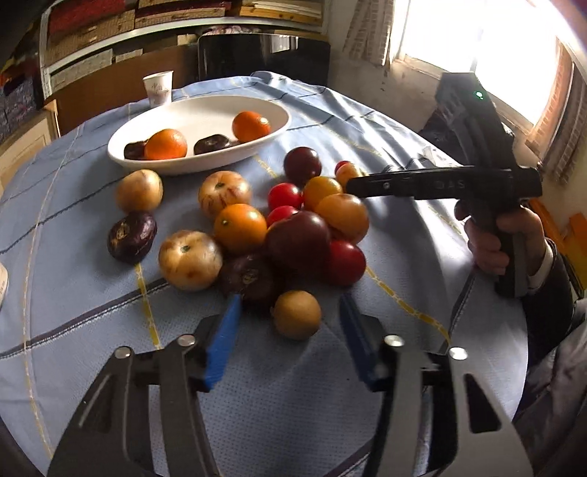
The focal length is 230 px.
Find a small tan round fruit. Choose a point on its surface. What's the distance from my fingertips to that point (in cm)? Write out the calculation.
Where the fingertips would meet: pixel (289, 301), depth ≈ 13.1 cm
Small tan round fruit: pixel (296, 314), depth ≈ 11.6 cm
Forward = object depth − fingertip depth = 11.6 − 13.1 = -1.5 cm
Right of the fingertips ≈ 0.4 cm
Down from the fingertips ≈ 0.4 cm
Total distance = √(forward² + right² + down²) = √((-1.5)² + 0.4² + 0.4²) = 1.6 cm
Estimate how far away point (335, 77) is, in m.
1.39
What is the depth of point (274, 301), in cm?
13.3
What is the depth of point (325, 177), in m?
0.19
